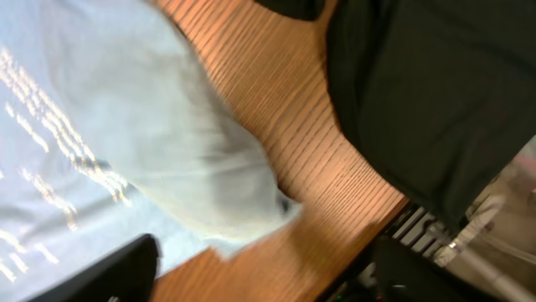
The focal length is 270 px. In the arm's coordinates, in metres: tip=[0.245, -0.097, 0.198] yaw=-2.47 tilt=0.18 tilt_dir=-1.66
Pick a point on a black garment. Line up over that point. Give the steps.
Black garment: pixel (435, 84)
Where the gripper would land: (242, 126)
Gap right in the picture ≈ 0.208 m
Gap up in the picture ≈ 0.045 m
Picture right, in the arm's axes = (cos(yaw), sin(yaw)) = (cos(-2.47), sin(-2.47)) = (-0.783, -0.622)
Picture up, in the arm's axes = (-sin(yaw), cos(yaw)) = (0.622, -0.783)
Move = gap right × picture right + gap up × picture up = 0.208 × (-0.783, -0.622) + 0.045 × (0.622, -0.783) = (-0.135, -0.165) m
New position = tip + move = (0.245, -0.097) + (-0.135, -0.165) = (0.110, -0.262) m
Distance to move = √((-0.135)² + (-0.165)²) = 0.213 m
Lined up before the move (within 0.02 m)? 0.213 ≥ 0.02, so no
